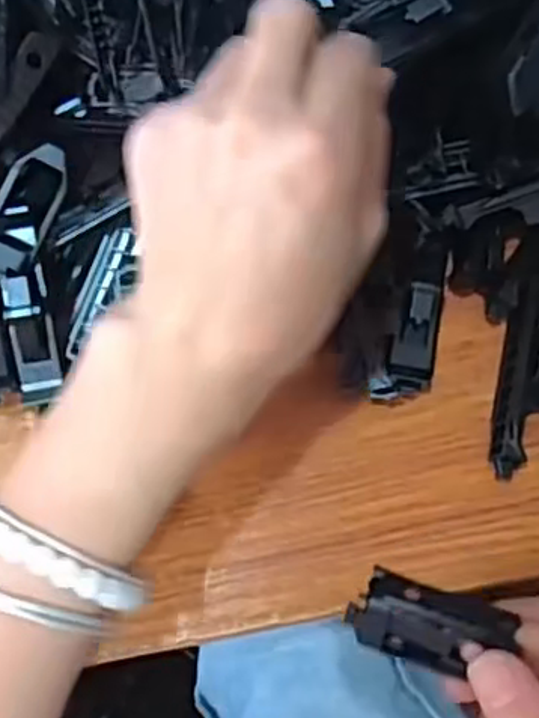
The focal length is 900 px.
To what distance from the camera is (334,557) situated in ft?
1.114

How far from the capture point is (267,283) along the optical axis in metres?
0.245

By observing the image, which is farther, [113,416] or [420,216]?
[420,216]

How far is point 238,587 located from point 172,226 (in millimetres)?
145

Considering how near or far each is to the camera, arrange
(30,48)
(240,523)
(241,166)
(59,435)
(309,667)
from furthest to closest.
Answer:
(309,667) → (240,523) → (30,48) → (59,435) → (241,166)

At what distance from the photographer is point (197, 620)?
32.9 cm

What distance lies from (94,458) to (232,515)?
100 mm

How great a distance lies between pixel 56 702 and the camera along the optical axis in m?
0.262

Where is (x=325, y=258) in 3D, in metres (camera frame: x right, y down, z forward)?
(0.015, -0.028, 0.247)

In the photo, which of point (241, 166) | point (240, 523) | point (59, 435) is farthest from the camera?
point (240, 523)

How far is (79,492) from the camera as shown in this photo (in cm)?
25.2

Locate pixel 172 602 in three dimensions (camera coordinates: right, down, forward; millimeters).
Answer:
(-35, 86, 330)

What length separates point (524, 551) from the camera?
0.342m

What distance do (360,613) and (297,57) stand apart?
16.6 centimetres

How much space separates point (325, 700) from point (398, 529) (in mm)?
129

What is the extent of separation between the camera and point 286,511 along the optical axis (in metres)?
0.344

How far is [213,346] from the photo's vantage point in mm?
255

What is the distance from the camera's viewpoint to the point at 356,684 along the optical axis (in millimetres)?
425

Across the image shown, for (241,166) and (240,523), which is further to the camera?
(240,523)

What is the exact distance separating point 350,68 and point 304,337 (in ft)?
0.263

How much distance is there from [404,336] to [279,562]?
0.099 m

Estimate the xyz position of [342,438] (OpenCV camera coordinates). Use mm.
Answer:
(28, 30, 352)

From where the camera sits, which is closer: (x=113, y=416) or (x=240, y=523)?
(x=113, y=416)
